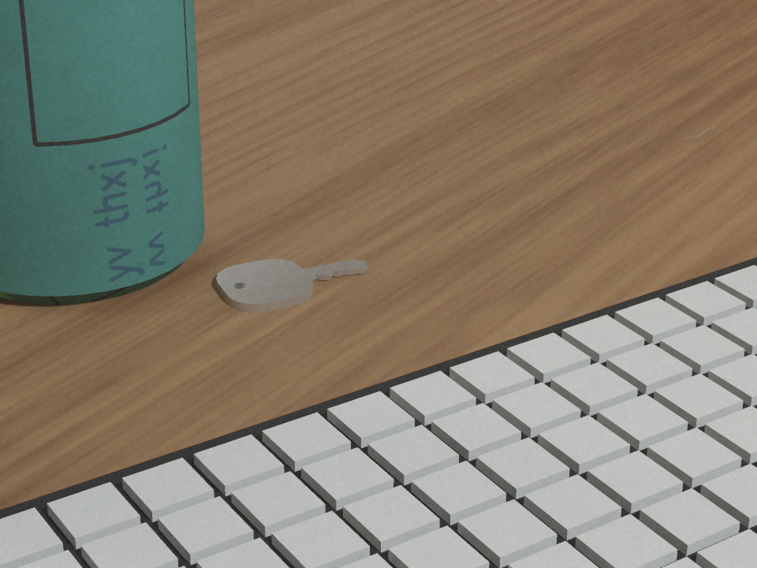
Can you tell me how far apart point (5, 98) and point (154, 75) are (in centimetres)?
4.3

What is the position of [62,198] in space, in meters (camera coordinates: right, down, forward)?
(-0.092, -0.025, 0.478)

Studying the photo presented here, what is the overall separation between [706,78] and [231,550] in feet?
1.250

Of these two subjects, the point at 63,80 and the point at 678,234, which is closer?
the point at 63,80

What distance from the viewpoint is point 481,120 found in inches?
24.93

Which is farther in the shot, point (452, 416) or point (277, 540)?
point (452, 416)

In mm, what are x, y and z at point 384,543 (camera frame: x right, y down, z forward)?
(1, 58, 368)

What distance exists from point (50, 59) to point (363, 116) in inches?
7.80

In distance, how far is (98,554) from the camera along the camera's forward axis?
14.27 inches

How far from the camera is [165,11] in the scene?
47.3 centimetres

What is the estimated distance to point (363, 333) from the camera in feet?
1.592

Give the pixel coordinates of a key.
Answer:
(276, 282)

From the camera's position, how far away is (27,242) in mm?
484

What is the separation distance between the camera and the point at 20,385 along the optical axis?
45.8 centimetres

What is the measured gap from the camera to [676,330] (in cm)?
45.5

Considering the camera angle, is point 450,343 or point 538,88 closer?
point 450,343

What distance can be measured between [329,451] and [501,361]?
6.2 cm

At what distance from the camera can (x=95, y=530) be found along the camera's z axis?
0.370 m
